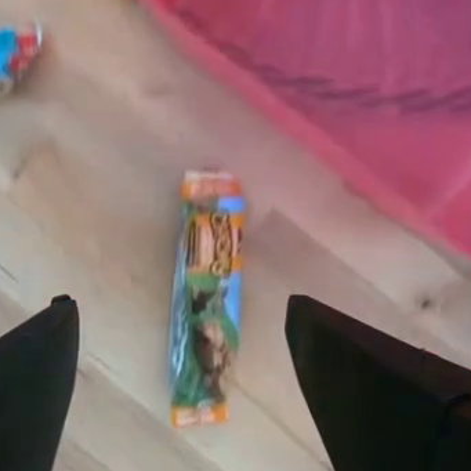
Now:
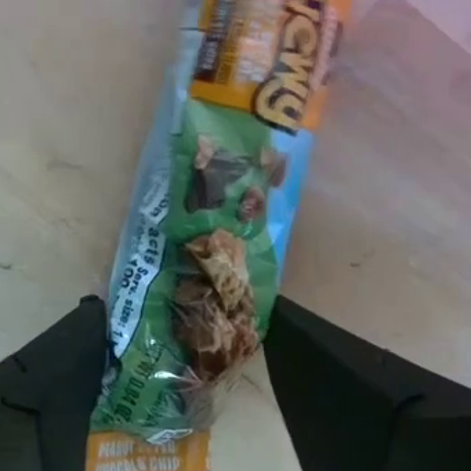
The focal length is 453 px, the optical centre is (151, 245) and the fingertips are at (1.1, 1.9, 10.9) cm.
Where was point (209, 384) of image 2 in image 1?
[216, 378]
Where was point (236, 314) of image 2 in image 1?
[222, 349]
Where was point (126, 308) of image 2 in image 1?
[177, 355]
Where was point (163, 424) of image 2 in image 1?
[200, 399]
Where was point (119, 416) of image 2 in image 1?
[182, 398]
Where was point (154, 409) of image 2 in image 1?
[195, 393]
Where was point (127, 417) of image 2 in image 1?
[185, 398]
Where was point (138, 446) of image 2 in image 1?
[194, 411]
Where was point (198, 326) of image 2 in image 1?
[207, 357]
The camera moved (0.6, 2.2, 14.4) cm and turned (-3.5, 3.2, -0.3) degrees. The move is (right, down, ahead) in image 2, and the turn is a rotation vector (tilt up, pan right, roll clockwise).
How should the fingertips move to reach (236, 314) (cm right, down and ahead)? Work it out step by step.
In image 1: (222, 349)
Lens distortion: small
Without the rotation = (222, 349) rotated by (3.5, -3.2, 0.3) degrees = (195, 320)
Parallax in x = 195 − 236 = -41 px
Pixels from centre = 195 − 151 = 44 px
Depth = (focal length × move right − pixels from centre × move ahead) / parallax = (453 × 0.6 − 44 × 14.4) / (-41) = (271.8 − 633.6) / (-41) = -361.8 / (-41) = 8.8 cm
Right of the camera = (x − centre x) × depth / focal length = (236 − 151) × 8.8 / 453 = 1.7 cm
Down from the camera = (y − centre y) × depth / focal length = (314 − 245) × 8.8 / 453 = 1.3 cm
From the fingertips = (right, down, depth) − fingertips = (1.7, 1.3, 8.8) − (1.1, 1.9, 10.9) = (0.6, -0.6, -2.1) cm
Is that point where the fingertips would close? maybe
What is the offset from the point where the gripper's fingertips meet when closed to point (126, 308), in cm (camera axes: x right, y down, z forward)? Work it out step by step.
In image 1: (177, 355)
Lens distortion: too large to triangulate
Depth ≈ 9.3 cm
Right of the camera = (x − centre x) × depth / focal length = (126 − 151) × 9.3 / 453 = -0.5 cm
Down from the camera = (y − centre y) × depth / focal length = (308 − 245) × 9.3 / 453 = 1.3 cm
From the fingertips = (right, down, depth) − fingertips = (-0.5, 1.3, 9.3) − (1.1, 1.9, 10.9) = (-1.6, -0.6, -1.6) cm
Is that point where the fingertips would close? maybe
